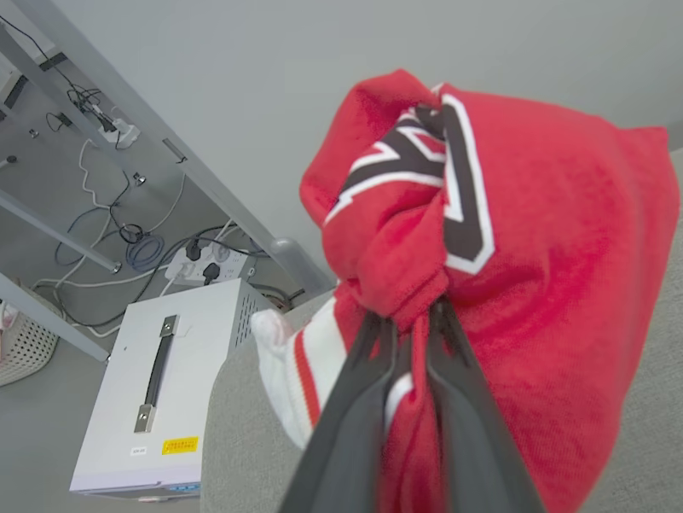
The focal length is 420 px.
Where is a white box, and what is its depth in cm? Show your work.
Pixel: (164, 386)
Edge pixels: (123, 496), (209, 284)
Size in pixels = √((209 − 123)² + (496 − 284)²) = 229 px
True size ≈ 35.3 cm
Depth = focal length × true size / size in pixels = 420 × 35.3 / 229 = 64.7 cm
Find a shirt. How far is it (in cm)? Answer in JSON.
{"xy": [557, 325], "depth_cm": 9.9}
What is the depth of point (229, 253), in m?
0.98
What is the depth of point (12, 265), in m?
1.36
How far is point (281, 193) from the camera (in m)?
0.56
